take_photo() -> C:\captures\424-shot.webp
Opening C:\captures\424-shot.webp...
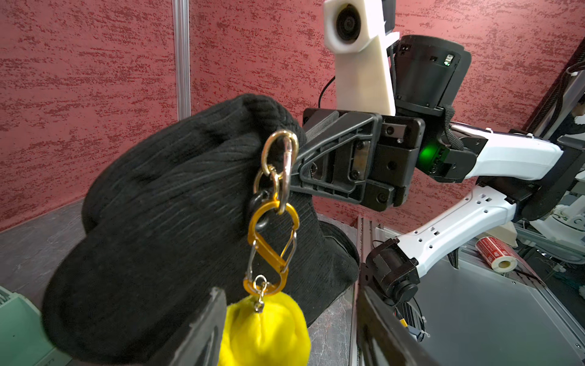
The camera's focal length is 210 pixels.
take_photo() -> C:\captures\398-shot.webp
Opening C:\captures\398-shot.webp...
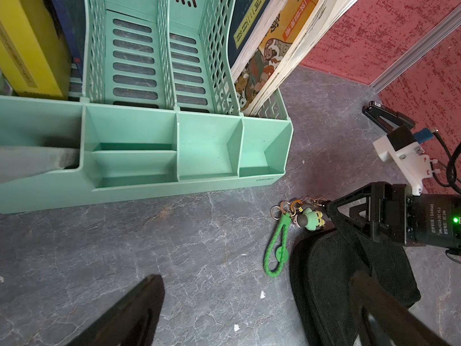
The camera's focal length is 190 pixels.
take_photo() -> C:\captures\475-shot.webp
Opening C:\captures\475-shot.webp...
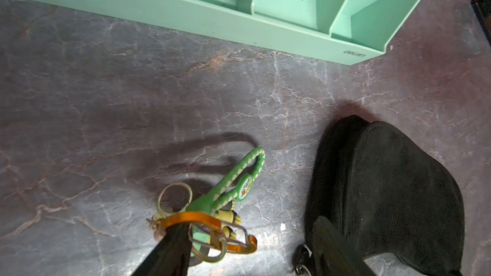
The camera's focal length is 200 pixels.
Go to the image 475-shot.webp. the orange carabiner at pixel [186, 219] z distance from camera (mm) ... 89
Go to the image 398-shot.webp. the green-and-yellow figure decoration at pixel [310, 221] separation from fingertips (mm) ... 247
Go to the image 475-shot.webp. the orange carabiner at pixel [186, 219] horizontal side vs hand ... left
